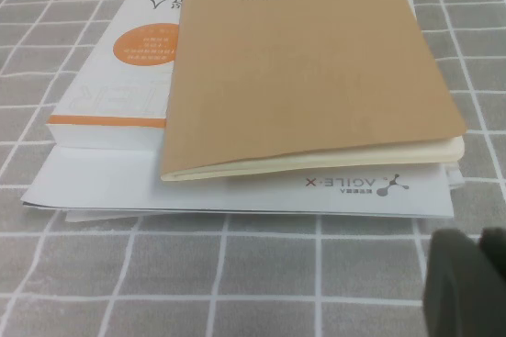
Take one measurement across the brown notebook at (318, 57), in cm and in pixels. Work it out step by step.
Physical span ~ 14.0 cm
Edge pixels: (174, 67), (429, 51)
Span in pixels = sqrt((429 - 174)**2 + (67 - 51)**2) = 256 px
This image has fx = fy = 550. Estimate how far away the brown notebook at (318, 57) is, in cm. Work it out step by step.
Distance from the camera = focal length * physical span / span in pixels = 550 * 14.0 / 256 = 30.1 cm
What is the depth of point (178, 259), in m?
0.273
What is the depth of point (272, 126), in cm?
26.8
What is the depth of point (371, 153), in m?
0.253
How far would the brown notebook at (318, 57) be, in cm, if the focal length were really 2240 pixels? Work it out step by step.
Distance from the camera = focal length * physical span / span in pixels = 2240 * 14.0 / 256 = 122.5 cm
